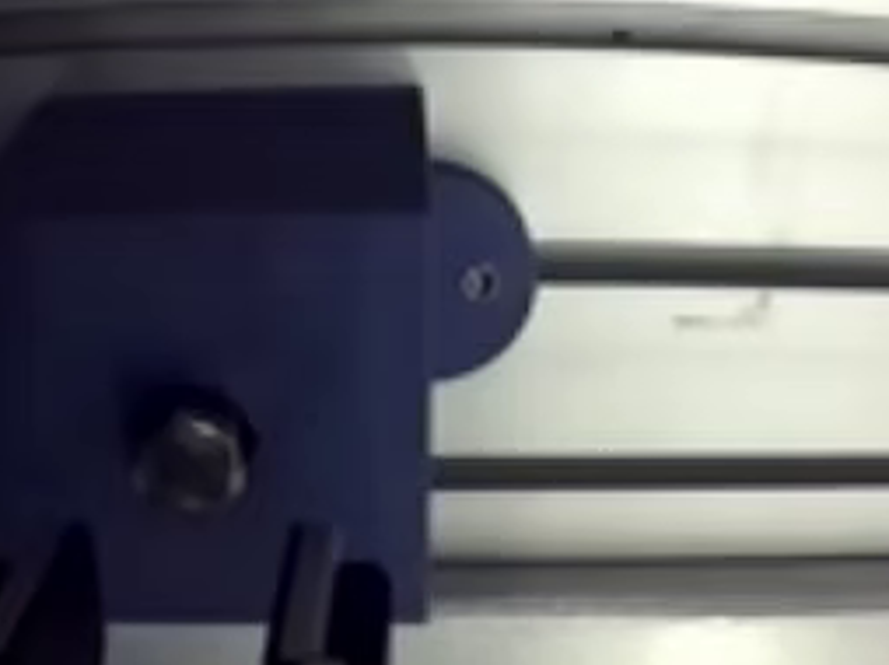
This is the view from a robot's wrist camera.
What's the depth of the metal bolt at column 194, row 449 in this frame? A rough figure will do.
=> Its depth is about 20 cm.
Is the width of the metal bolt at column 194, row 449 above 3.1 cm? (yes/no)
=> No.
